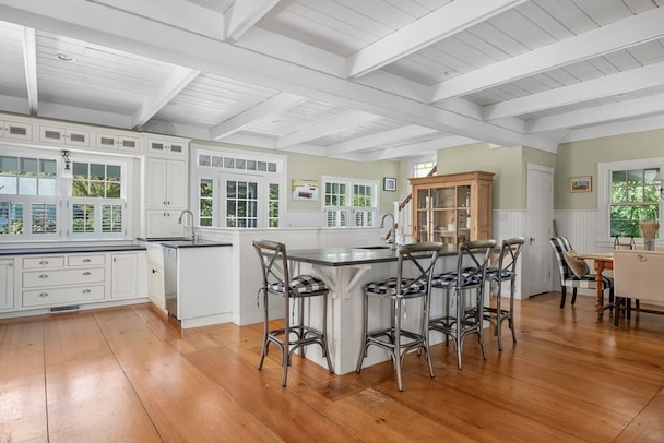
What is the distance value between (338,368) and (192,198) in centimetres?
410

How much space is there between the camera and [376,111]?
12.8 feet

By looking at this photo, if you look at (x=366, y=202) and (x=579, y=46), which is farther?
(x=366, y=202)

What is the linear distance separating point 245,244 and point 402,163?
17.8 ft

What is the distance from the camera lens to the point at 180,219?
548 centimetres

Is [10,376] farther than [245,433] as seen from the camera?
Yes

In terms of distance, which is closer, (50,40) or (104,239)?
(50,40)

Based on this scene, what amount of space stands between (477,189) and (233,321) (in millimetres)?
3820

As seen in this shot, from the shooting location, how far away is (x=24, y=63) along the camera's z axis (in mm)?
3594

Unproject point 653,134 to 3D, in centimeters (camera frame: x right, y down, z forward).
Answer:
(440, -119, 524)

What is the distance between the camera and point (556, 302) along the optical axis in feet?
17.7

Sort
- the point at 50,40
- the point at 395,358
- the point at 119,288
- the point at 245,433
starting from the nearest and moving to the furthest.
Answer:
the point at 245,433 < the point at 395,358 < the point at 50,40 < the point at 119,288

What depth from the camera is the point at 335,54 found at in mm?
3281

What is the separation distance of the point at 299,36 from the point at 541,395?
307 cm

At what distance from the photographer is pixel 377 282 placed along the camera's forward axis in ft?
9.59

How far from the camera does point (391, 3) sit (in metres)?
2.51

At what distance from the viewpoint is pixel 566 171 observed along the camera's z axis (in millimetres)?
6145

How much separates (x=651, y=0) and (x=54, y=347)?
207 inches

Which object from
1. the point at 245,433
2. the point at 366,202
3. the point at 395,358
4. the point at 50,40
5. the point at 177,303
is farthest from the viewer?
the point at 366,202

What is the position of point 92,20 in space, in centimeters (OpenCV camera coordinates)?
(-140, -118, 227)

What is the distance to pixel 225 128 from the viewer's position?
226 inches

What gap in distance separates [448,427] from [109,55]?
3.95 meters

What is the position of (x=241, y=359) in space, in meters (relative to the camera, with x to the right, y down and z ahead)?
(-0.73, 1.11, 3.15)
